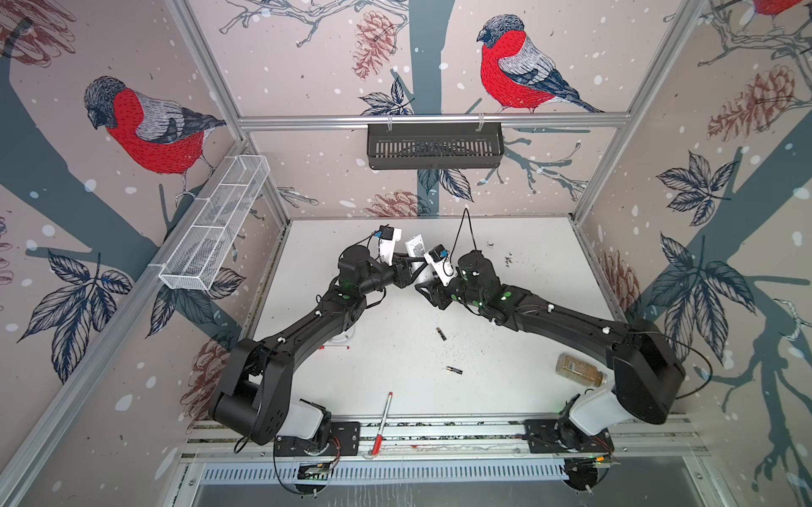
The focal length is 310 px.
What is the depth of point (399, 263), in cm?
71.4
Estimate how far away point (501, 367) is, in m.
0.87
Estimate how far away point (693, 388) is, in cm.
74.2
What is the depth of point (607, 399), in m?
0.52
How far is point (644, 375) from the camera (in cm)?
43.0
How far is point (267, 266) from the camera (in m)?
1.18
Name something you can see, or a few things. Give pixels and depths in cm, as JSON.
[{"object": "white wire mesh shelf", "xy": [233, 197], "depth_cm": 88.8}, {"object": "black hanging basket shelf", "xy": [391, 145], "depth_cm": 97.8}]
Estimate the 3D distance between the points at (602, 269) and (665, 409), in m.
0.78
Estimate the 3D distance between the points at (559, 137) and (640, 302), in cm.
58.0
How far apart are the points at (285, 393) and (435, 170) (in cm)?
89.2
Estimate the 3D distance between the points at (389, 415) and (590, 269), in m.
0.82
